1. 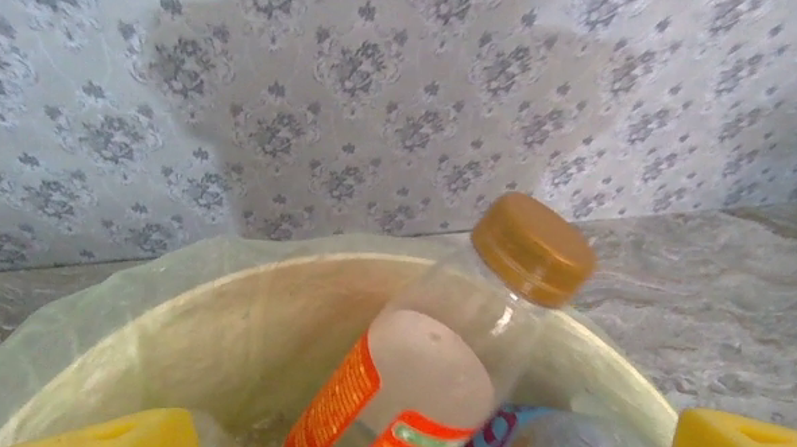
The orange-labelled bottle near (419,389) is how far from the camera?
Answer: 18 centimetres
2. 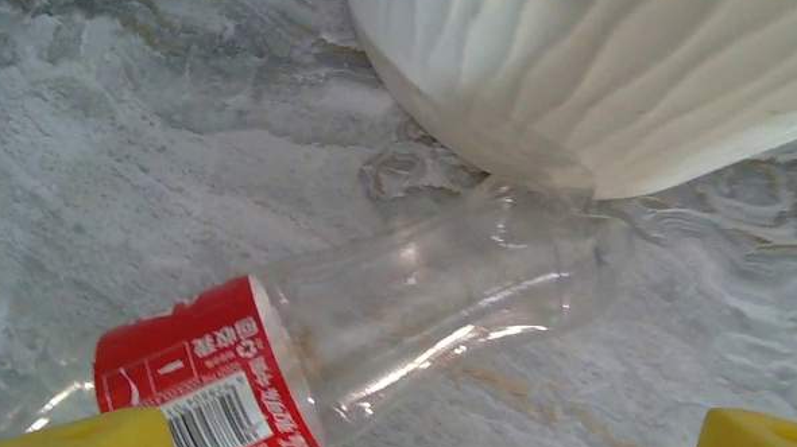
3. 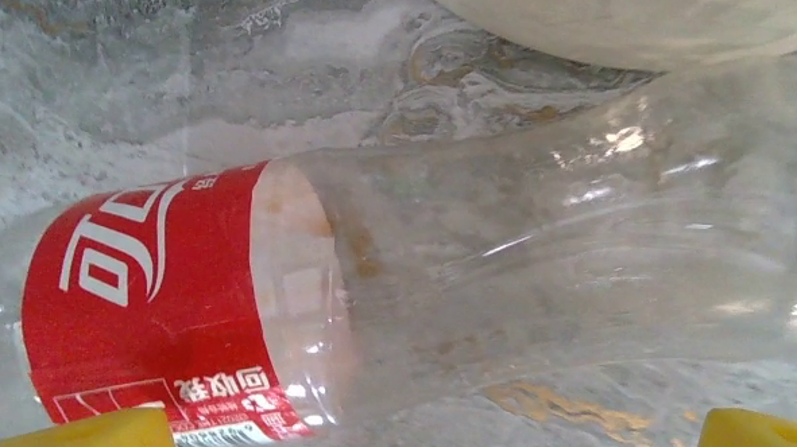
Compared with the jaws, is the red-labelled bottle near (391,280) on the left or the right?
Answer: left
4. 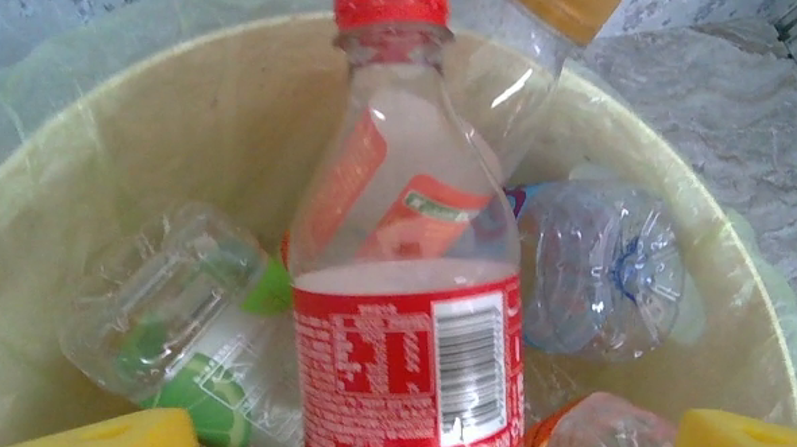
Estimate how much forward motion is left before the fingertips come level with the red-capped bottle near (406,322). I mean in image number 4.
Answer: 3 centimetres
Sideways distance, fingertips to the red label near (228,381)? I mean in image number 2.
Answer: left: 5 centimetres
